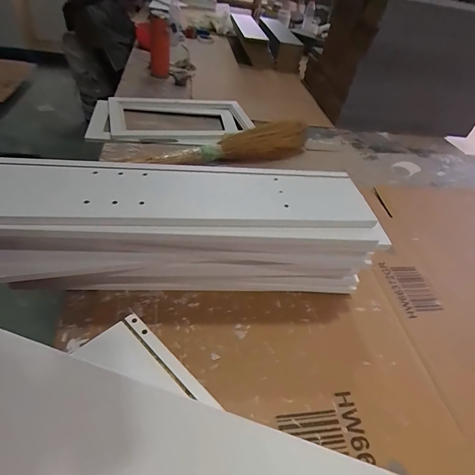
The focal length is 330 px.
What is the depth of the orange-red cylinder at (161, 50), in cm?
130.6
